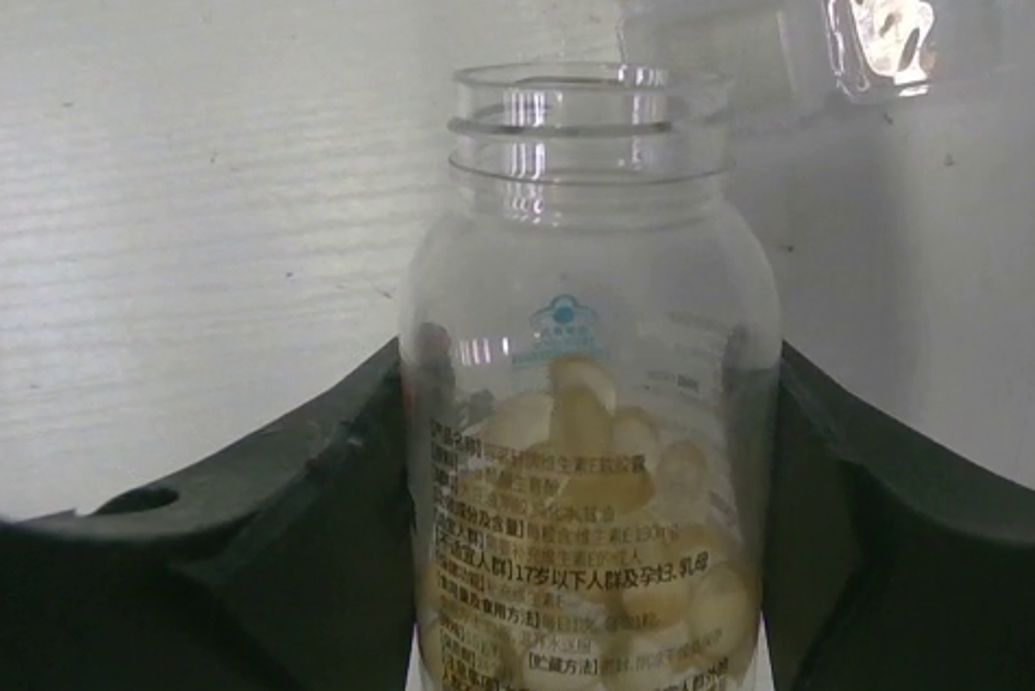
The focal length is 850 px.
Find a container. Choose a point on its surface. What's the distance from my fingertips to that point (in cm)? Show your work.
Where the fingertips would meet: pixel (592, 342), depth ≈ 14.9 cm
Container: pixel (589, 328), depth ≈ 9.7 cm
Forward = object depth - fingertip depth = 9.7 - 14.9 = -5.2 cm
Right of the fingertips ≈ 0.0 cm
Down from the fingertips ≈ -0.8 cm
Distance = sqrt(forward^2 + right^2 + down^2) = sqrt((-5.2)^2 + 0.0^2 + (-0.8)^2) = 5.3 cm
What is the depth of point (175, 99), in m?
0.199
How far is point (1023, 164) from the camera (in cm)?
18.5
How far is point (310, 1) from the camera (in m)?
0.194
